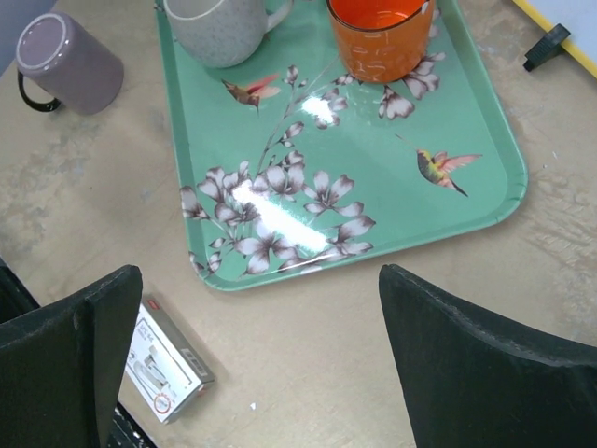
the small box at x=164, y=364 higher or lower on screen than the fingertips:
lower
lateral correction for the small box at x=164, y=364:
left by 0.089 meters
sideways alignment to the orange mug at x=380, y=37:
right by 0.096 meters
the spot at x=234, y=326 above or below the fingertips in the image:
below
